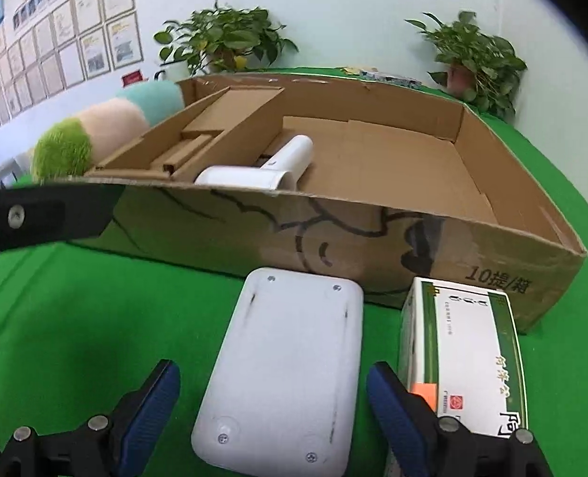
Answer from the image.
By my estimate, the spot at (167, 436) is 10.6 cm from the camera.
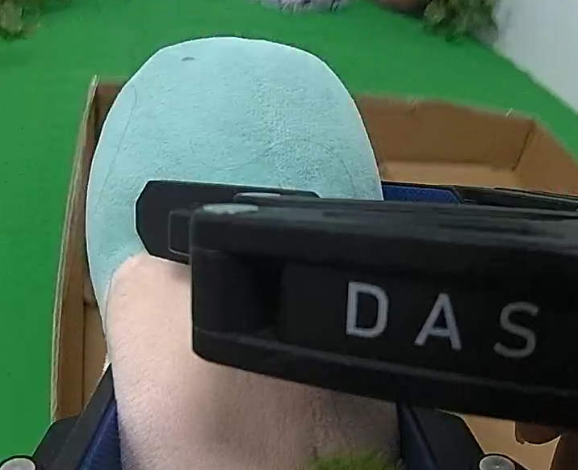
By my estimate, the spot at (518, 14) is 103.7 cm from the camera.
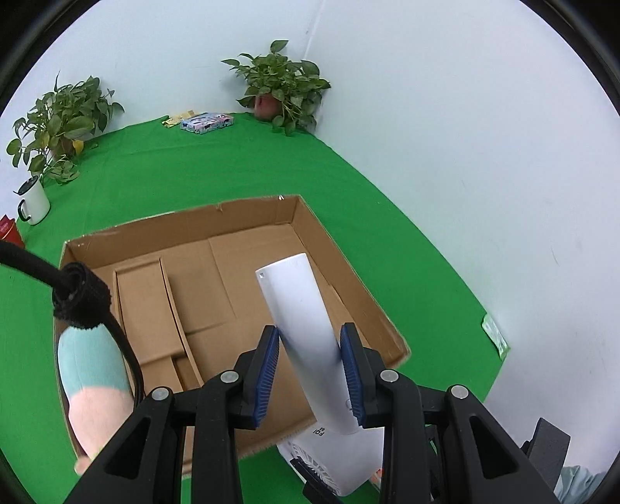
By my estimate, the spot at (326, 63) is 74.3 cm from the camera.
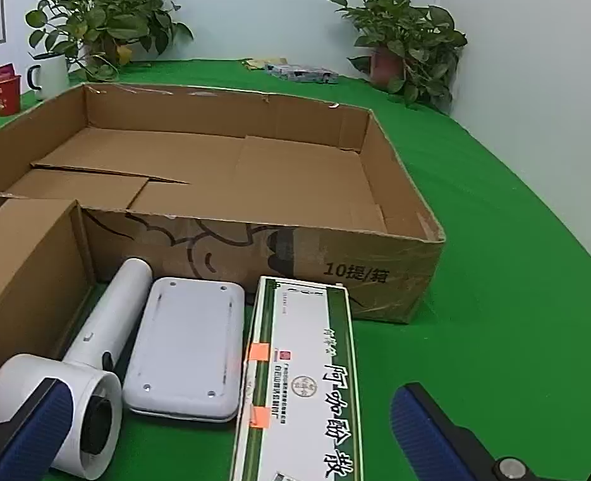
By my estimate, the spot at (256, 335) is 19.6 cm from the camera.
